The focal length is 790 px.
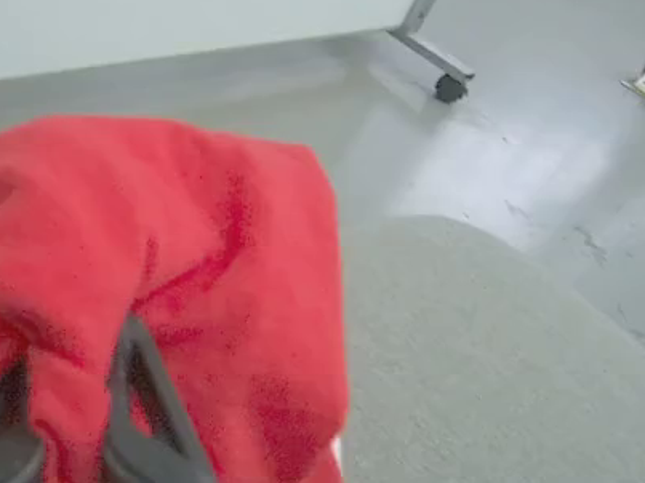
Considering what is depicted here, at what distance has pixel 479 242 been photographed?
700 mm

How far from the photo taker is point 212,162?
0.416ft

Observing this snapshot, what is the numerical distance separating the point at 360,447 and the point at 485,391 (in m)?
0.12

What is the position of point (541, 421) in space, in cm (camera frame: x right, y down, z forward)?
(12.7, 11.0, 53.7)

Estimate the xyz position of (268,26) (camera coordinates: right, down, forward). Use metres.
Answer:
(-0.097, -0.381, 1.445)

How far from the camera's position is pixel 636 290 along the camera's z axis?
1.48 m

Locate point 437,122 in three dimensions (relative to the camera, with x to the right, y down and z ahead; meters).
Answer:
(0.204, -0.228, 1.667)

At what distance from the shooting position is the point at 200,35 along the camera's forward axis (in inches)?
52.45

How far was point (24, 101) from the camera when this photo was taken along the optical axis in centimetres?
115.3

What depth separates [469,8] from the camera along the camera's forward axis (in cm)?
220.2

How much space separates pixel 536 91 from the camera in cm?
194.3

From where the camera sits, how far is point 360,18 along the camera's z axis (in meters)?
1.65

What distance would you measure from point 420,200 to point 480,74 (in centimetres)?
60.7

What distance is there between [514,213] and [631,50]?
1059 mm

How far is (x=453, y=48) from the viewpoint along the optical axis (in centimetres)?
196.3
